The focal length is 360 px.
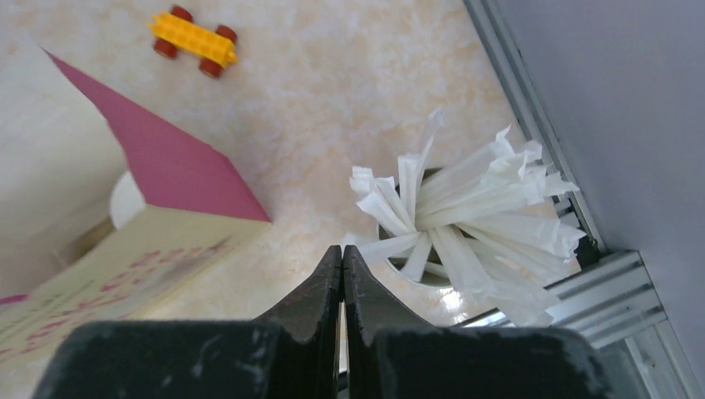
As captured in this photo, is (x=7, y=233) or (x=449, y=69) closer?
(x=7, y=233)

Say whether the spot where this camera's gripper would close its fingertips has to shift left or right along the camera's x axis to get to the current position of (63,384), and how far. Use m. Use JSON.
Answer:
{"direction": "left", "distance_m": 0.021}

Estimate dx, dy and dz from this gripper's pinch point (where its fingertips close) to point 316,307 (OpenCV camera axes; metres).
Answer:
(-0.004, 0.004, -0.066)

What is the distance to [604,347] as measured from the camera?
1.452 feet

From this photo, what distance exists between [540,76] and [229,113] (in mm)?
413

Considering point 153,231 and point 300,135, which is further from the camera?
point 300,135

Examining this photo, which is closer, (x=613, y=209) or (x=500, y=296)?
(x=500, y=296)

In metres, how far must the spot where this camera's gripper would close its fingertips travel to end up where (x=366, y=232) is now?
0.306

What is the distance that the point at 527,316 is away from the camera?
0.224 metres

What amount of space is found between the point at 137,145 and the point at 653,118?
448mm

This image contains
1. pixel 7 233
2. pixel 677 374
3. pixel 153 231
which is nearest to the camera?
pixel 153 231

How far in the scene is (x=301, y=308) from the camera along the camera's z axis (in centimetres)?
8.3

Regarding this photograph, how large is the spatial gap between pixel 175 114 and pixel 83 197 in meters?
0.167

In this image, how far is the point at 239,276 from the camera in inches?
17.71

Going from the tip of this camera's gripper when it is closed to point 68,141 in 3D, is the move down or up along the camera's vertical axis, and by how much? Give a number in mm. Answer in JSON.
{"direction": "up", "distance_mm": 65}

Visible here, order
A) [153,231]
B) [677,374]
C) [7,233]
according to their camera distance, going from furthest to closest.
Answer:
1. [677,374]
2. [7,233]
3. [153,231]

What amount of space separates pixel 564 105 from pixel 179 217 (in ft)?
1.519

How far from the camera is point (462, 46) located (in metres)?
0.468

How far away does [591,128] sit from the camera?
0.430m

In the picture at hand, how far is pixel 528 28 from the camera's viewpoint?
0.460 metres

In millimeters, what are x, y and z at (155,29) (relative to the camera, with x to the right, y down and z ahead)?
(-244, -213, 439)

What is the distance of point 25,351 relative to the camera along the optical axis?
25.4 centimetres

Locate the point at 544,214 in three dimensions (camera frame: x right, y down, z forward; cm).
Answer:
(24.2, 1.6, 45.3)

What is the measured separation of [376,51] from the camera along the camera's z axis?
1.535 ft

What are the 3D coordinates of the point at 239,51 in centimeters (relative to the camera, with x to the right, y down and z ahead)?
(-14.9, -19.6, 46.7)

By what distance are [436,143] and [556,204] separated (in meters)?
0.181

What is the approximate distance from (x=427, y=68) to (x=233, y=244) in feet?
1.075
